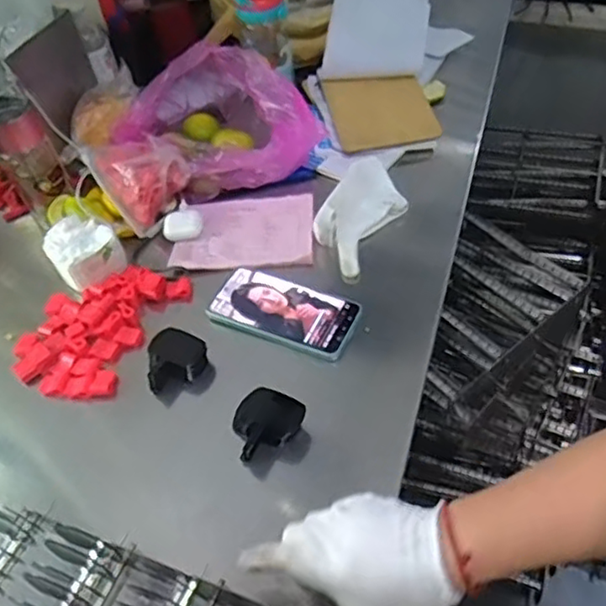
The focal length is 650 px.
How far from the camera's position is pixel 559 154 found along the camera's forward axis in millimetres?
1281

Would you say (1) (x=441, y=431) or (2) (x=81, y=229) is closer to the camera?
(2) (x=81, y=229)

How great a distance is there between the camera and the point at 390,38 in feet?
3.281

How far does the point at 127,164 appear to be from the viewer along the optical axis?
81.8cm

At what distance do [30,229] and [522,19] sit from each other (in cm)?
99.8

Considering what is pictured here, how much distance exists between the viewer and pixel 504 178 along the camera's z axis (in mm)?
1287

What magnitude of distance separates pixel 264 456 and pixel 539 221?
33.68 inches

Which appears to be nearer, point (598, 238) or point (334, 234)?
point (334, 234)

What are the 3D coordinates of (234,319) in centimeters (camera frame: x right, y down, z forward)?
(-7.3, 1.8, 71.0)

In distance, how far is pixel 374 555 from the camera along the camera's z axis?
17.95 inches

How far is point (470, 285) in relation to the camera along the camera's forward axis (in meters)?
0.852

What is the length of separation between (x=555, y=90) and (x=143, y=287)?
1.184 meters

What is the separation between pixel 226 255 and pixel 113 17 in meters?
0.463

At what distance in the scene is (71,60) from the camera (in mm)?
920

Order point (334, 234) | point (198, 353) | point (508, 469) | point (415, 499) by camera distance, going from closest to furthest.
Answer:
point (198, 353) → point (334, 234) → point (508, 469) → point (415, 499)

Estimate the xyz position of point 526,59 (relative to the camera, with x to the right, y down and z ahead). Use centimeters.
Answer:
(49.3, -53.7, 137.6)

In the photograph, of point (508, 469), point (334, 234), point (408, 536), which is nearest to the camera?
point (408, 536)

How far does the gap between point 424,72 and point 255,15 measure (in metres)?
0.296

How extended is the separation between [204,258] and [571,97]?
3.733 ft

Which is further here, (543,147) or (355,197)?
(543,147)

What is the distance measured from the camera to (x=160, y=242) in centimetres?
83.4

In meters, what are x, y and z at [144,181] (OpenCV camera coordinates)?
(-0.196, -0.151, 0.814)

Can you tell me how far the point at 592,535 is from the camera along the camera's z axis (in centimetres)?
42.3
